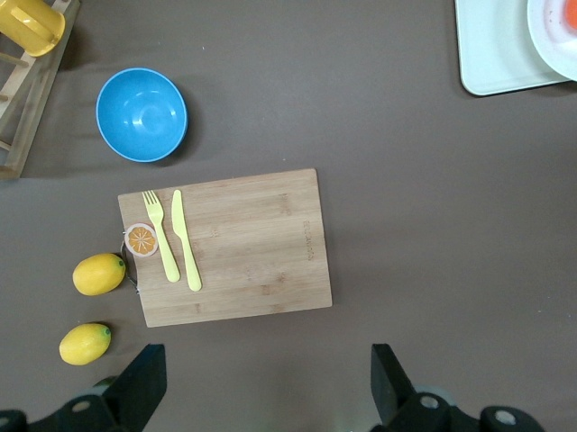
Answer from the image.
**What's the z-distance of the orange at (141, 240) from the camera? Round it.**
The depth is 58 cm.

**Can I get the width of the orange at (141, 240)? Round it.**
Something like 6 cm.

**What's the camera's distance to the white plate at (554, 36)? Round it.**
I'd estimate 53 cm.

